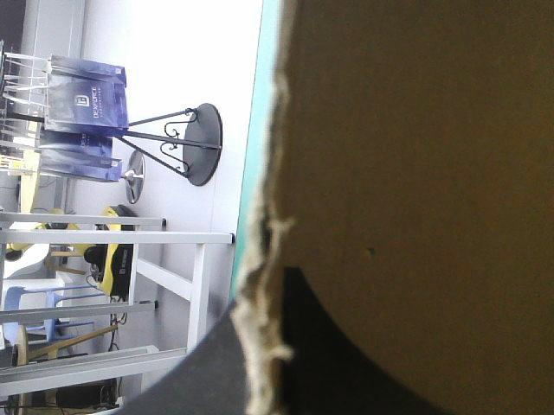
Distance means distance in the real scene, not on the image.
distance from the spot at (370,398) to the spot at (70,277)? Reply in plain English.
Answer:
It comes to 4.13 m.
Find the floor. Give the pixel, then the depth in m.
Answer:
(173,70), 2.85 m
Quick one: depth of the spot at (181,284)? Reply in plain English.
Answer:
The spot at (181,284) sits about 2.51 m away.
